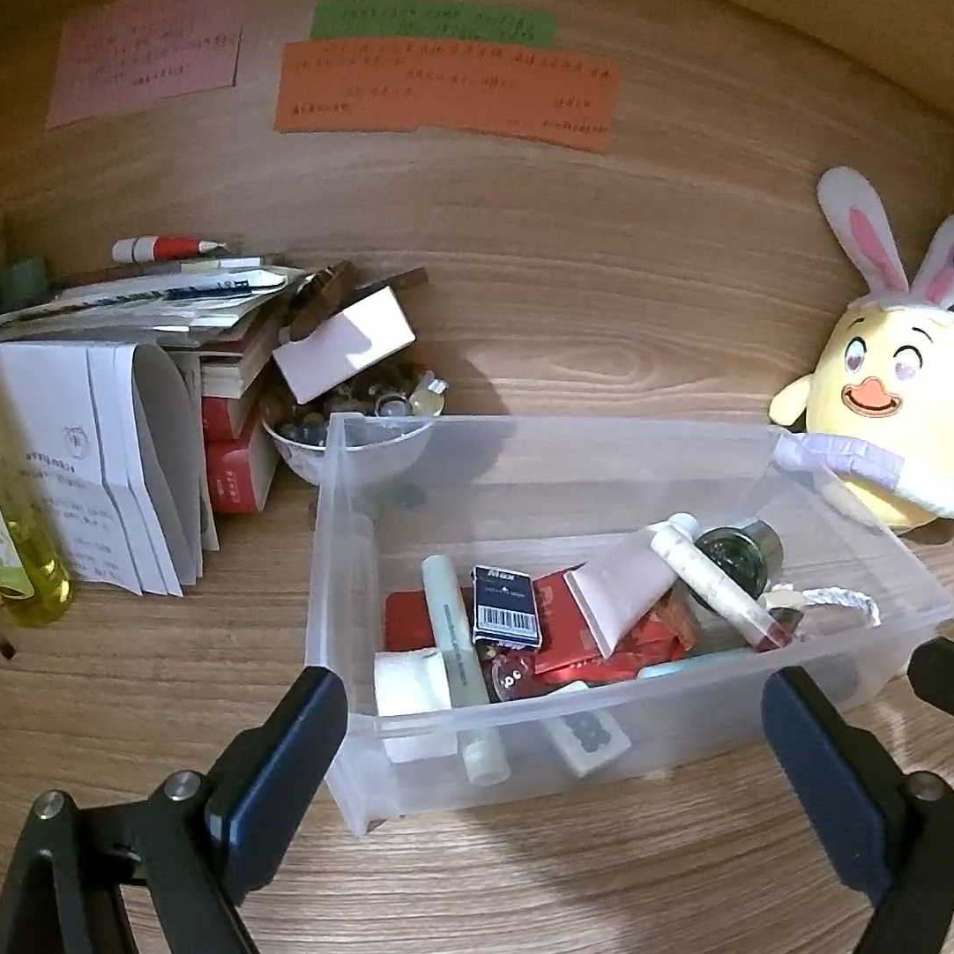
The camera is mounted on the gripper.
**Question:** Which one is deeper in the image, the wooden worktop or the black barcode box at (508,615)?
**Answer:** the black barcode box

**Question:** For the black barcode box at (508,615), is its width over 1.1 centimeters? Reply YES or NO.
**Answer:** YES

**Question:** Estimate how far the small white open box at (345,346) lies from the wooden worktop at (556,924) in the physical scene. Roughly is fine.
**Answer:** roughly 28 centimeters

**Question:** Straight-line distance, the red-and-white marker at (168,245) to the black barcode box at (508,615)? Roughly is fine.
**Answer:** roughly 30 centimeters

